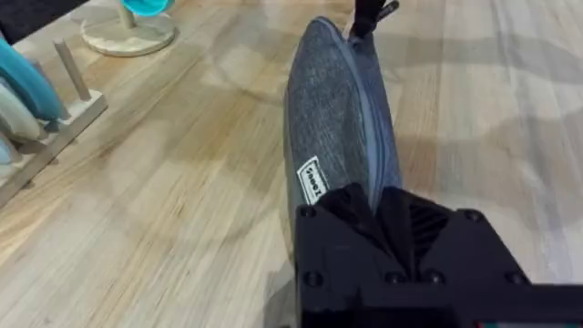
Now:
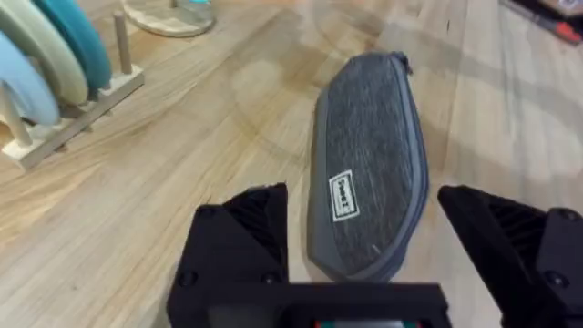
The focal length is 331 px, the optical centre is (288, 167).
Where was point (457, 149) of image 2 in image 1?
[451, 110]
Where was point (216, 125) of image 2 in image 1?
[184, 133]
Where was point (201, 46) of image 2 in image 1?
[165, 59]
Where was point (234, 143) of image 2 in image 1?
[205, 148]
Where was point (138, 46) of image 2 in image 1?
[101, 71]
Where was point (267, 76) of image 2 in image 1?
[235, 75]
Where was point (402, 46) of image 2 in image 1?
hidden
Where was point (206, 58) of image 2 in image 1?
[170, 70]
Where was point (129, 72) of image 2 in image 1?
[88, 98]
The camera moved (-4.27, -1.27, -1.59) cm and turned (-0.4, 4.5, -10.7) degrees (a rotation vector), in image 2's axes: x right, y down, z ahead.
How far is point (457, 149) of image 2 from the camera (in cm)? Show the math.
In image 1: (451, 110)
Lens distortion: small
Without the rotation = (451, 110) rotated by (0.4, -4.5, 10.7) degrees = (428, 138)
Disparity in x = 428 - 457 = -29 px
Pixels from centre = 428 - 288 = 140 px
Depth = (focal length * move right - pixels from centre * move ahead) / disparity = (331 * (-4.27) - 140 * (-1.59)) / (-29) = (-1413.37 - (-222.6)) / (-29) = -1190.77 / (-29) = 41.1 cm
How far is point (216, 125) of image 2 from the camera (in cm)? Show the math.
In image 1: (184, 133)
Lens distortion: small
Without the rotation = (184, 133) rotated by (0.4, -4.5, 10.7) degrees = (163, 108)
Disparity in x = 163 - 216 = -53 px
Pixels from centre = 163 - 288 = -125 px
Depth = (focal length * move right - pixels from centre * move ahead) / disparity = (331 * (-4.27) - (-125) * (-1.59)) / (-53) = (-1413.37 - 198.75) / (-53) = -1612.12 / (-53) = 30.4 cm
